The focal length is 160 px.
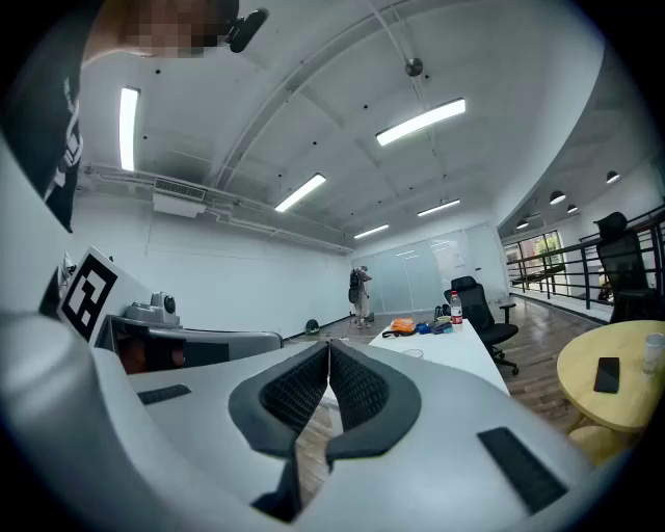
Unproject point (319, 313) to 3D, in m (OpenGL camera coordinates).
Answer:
(-0.338, -1.636, -5.008)

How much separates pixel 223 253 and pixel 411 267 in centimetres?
568.5

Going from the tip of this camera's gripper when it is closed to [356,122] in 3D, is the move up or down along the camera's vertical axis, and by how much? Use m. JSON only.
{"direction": "up", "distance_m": 2.517}

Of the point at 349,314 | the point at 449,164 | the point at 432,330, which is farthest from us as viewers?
the point at 349,314

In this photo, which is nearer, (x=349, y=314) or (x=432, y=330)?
(x=432, y=330)

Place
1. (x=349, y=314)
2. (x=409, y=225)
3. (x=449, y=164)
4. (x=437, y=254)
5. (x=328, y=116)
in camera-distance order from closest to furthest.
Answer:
(x=328, y=116) → (x=449, y=164) → (x=437, y=254) → (x=409, y=225) → (x=349, y=314)

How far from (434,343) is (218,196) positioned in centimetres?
393.5

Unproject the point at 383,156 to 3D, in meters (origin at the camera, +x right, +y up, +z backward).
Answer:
(1.222, 2.422, -3.046)

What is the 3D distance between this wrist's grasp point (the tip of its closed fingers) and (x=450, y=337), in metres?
0.953

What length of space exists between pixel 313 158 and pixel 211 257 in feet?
9.954

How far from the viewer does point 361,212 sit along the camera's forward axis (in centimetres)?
551.8

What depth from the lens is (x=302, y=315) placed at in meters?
4.499

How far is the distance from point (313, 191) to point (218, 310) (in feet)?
12.062

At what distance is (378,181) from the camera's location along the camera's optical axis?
153.71 inches

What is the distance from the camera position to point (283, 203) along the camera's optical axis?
2.858 m

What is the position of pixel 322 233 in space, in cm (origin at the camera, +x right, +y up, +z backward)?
(-25.0, 104.8, -537.0)

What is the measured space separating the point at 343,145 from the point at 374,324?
4.561m

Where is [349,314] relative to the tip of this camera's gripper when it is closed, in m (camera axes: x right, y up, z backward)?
(0.805, -2.000, -6.025)

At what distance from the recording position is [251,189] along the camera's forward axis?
133.02 inches

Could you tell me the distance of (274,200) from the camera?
3.987m

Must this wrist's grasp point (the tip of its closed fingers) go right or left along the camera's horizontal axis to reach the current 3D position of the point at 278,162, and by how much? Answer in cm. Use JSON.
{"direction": "left", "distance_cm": 103.5}

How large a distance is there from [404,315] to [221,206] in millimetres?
5898

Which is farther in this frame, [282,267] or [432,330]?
[282,267]

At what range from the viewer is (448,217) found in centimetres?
451.2

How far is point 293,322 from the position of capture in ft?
13.748

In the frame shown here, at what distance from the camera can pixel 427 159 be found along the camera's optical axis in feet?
10.131

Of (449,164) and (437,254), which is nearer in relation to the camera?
(449,164)
